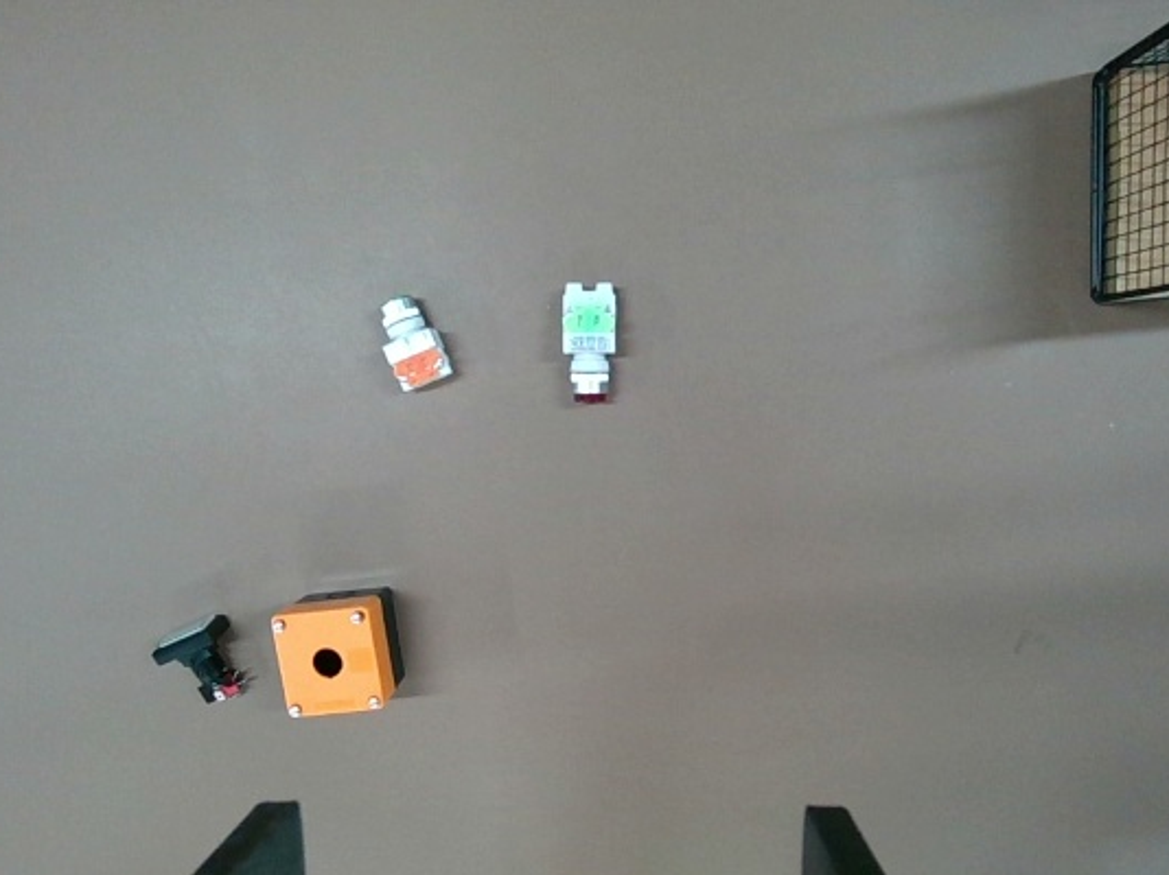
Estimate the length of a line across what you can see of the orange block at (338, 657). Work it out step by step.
Real size ≈ 8.7 cm
Endpoints: (330, 592), (345, 712)
Size in pixels = sqrt((345 - 330)^2 + (712 - 592)^2) = 121 px
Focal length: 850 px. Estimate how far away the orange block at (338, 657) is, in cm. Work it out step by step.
Distance from the camera = focal length * real size / size in pixels = 850 * 8.7 / 121 = 61.1 cm
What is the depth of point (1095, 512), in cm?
64.2
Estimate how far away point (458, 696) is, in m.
0.674
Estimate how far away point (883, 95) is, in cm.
59.3
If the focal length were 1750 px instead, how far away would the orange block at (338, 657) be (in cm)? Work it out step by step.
Distance from the camera = focal length * real size / size in pixels = 1750 * 8.7 / 121 = 125.8 cm
